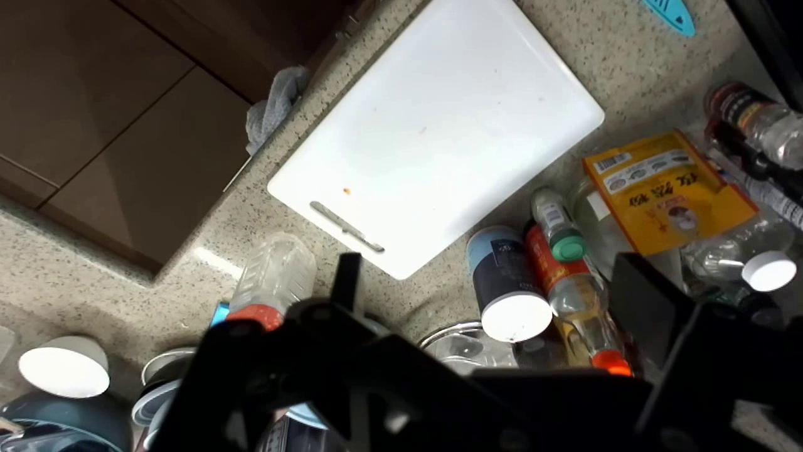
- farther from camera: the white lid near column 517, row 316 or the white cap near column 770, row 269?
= white lid
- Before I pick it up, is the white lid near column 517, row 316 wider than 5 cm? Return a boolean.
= true
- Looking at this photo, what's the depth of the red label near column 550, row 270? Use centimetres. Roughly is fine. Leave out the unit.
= 57
